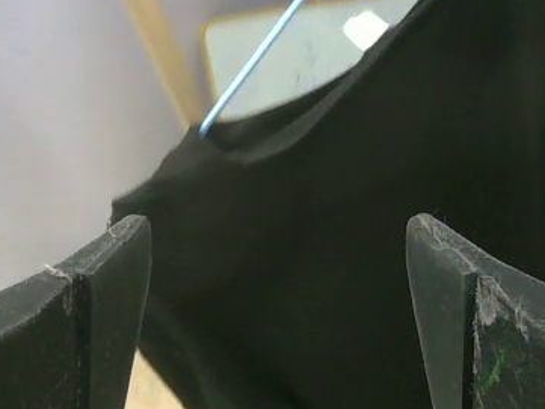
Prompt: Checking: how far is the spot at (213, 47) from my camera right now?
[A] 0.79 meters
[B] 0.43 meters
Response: A

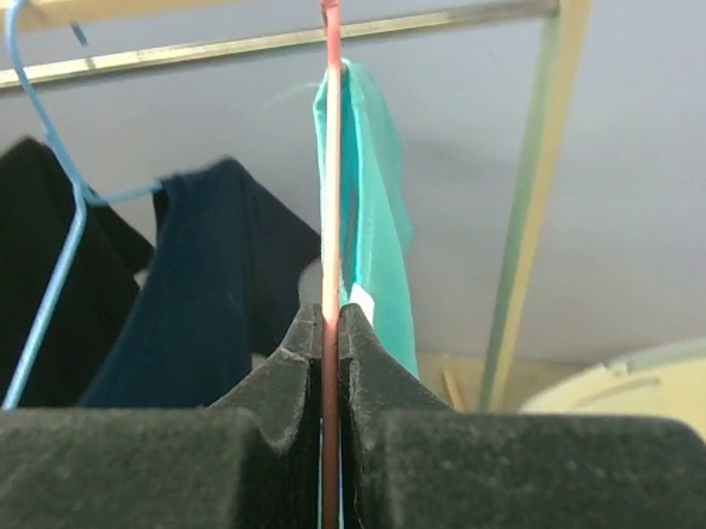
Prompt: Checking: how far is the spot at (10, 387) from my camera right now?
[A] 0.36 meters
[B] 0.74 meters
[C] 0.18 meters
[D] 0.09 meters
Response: A

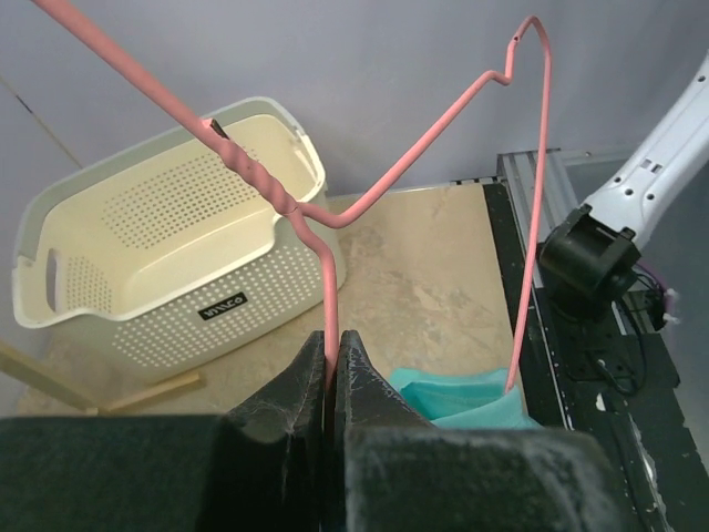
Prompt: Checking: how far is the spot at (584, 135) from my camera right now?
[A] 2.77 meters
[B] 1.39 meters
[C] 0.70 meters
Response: C

